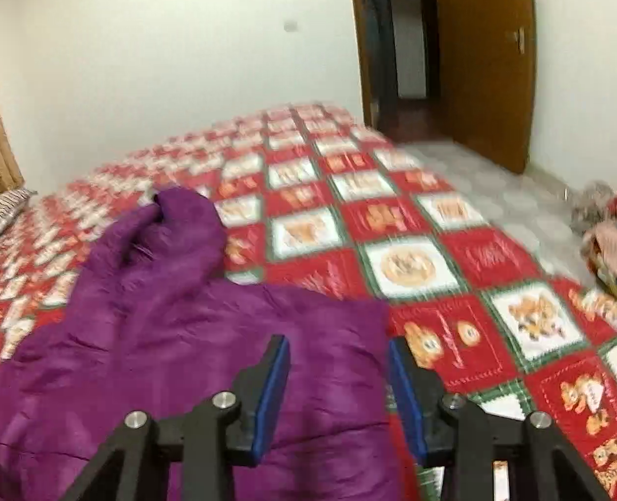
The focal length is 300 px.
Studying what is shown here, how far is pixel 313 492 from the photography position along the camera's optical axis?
0.123 m

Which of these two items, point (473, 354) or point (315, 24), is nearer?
point (473, 354)

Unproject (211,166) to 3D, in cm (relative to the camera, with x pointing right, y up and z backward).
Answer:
(-22.2, 19.0, -64.1)

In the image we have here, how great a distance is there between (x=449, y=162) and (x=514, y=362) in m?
2.094

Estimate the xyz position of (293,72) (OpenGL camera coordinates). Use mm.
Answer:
(-122, 1188, -1766)

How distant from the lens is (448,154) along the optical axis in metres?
2.072

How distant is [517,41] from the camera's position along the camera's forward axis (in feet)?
3.839

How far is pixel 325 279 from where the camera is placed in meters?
0.292

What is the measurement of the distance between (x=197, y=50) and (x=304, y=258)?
6.243 feet

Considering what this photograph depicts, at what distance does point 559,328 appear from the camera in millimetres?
189

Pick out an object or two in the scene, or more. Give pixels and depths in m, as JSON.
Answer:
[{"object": "red patchwork bedspread", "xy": [439, 246], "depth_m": 0.302}, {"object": "quilted purple puffer jacket", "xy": [184, 350], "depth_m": 0.223}]

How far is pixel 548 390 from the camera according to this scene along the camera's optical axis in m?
0.152

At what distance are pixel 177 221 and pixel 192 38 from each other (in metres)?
1.811

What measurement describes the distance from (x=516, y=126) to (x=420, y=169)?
67.93 inches

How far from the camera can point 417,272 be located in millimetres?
277

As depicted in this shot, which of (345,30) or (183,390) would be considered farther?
(345,30)

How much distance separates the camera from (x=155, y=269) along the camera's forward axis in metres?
0.310

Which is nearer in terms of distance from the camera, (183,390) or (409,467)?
(409,467)
